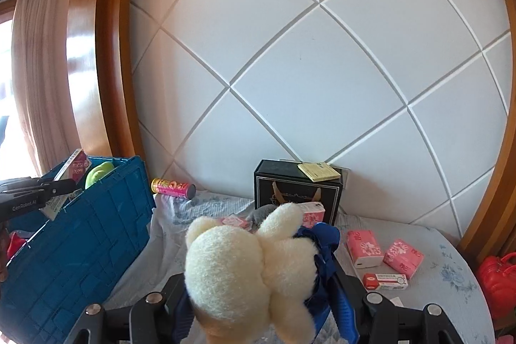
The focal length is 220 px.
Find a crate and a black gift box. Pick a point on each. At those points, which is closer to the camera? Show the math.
Crate: at (77, 260), depth ≈ 33.9 cm
Black gift box: at (295, 185), depth ≈ 67.5 cm
Comparison: 33.9 < 67.5
Answer: crate
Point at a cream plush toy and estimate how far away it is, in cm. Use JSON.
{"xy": [249, 278], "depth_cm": 8.3}
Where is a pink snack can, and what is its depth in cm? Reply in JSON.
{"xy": [174, 187], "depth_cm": 87.5}
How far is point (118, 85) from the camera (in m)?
0.668
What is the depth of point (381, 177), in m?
0.702
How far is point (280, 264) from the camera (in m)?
0.091
